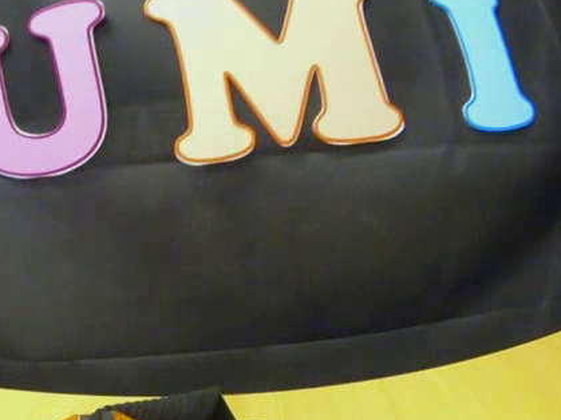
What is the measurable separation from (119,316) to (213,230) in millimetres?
221

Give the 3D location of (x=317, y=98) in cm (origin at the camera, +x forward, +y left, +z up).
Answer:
(65.6, -6.8, 18.7)

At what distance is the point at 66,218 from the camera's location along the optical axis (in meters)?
0.62

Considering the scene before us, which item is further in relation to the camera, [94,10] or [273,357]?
[273,357]

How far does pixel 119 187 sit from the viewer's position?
0.63 metres

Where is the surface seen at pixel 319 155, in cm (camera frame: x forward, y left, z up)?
(66.7, -6.3, 9.1)

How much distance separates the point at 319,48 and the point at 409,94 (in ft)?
0.53

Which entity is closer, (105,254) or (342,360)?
(105,254)

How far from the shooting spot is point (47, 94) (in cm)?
58.8

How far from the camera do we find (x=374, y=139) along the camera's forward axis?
675mm

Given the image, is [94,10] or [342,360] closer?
[94,10]

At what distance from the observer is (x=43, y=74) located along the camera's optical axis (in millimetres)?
582

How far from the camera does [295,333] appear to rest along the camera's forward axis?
71.7 cm

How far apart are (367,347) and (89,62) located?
0.70 meters

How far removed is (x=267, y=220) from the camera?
0.67 meters

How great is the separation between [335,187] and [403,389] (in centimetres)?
33.9

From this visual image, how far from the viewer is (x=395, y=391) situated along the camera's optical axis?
0.54 meters

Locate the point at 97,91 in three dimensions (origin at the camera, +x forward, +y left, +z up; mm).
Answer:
(601, 258, 208)

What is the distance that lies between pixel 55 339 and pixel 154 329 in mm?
174

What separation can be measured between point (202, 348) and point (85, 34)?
0.60m

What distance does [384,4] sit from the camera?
0.66 metres
